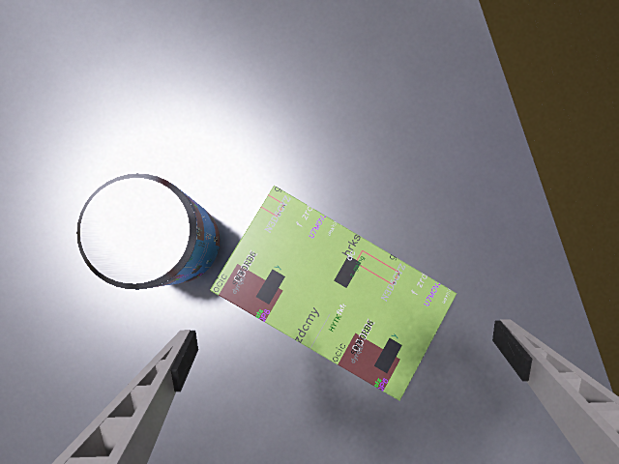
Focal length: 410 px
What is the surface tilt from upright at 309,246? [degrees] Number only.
90
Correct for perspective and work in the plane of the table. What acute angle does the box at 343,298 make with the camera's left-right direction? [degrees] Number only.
30
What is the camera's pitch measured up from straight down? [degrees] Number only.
7
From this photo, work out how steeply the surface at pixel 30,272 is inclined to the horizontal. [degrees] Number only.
0
